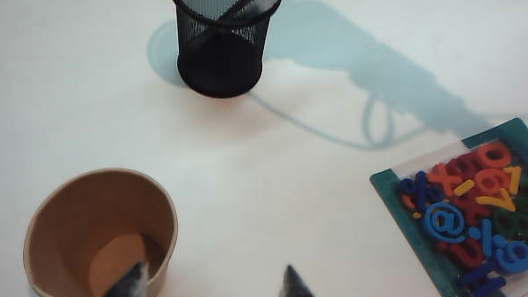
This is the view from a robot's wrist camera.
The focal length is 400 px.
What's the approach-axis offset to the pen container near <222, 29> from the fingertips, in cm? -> 23.0
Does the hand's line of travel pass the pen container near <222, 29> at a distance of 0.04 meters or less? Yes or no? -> yes
